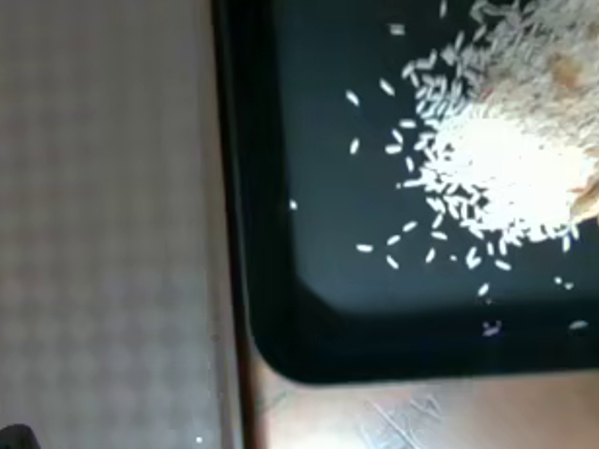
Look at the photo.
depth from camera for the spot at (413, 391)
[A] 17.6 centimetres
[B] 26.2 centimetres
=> B
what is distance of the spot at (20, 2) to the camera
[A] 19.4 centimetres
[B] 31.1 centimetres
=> B
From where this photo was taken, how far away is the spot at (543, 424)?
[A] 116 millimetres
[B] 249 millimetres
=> B
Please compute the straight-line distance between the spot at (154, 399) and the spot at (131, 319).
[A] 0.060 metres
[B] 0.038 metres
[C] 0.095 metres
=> B
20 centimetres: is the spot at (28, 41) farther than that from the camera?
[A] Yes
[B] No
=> A
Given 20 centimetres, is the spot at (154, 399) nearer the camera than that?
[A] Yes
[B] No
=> B
